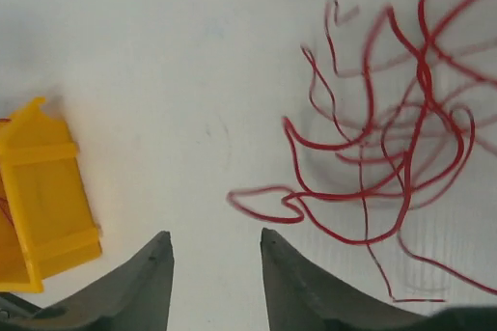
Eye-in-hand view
Is the yellow bin at pixel (52, 234) right of the gripper or left of it? The yellow bin at pixel (52, 234) is positioned to the gripper's left.
The yellow bin at pixel (52, 234): still ahead of the fingertips after they advance 2 in in the direction they face? Answer yes or no. yes
